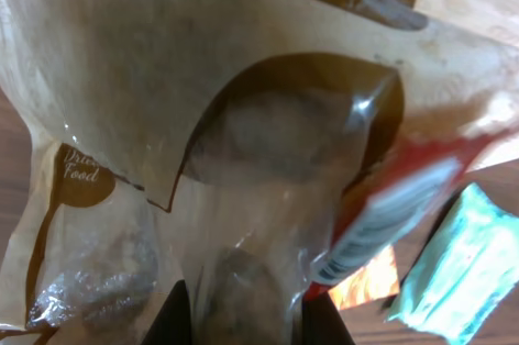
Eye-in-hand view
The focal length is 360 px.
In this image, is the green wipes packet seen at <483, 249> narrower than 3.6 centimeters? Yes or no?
No
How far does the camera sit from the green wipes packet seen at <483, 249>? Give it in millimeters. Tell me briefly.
The range from the camera to the green wipes packet seen at <483, 249> is 269 millimeters.
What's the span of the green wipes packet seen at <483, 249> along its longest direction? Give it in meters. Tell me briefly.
The overall length of the green wipes packet seen at <483, 249> works out to 0.115 meters.
